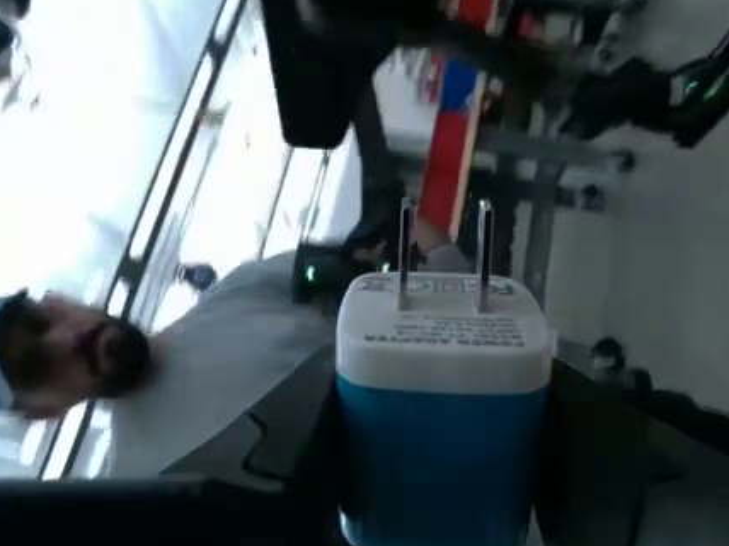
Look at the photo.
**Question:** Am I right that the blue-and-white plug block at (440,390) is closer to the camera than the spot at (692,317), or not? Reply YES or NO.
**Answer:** YES.

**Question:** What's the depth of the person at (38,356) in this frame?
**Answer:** 0.7 meters.

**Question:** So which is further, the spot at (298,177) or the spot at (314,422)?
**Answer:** The spot at (298,177).

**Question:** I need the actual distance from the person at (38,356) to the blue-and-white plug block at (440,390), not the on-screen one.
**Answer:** 0.7 meters.

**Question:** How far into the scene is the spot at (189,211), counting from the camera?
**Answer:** 3.1 meters.

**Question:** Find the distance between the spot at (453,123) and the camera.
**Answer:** 3.3 meters.

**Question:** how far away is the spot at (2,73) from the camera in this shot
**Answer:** 2.3 meters.

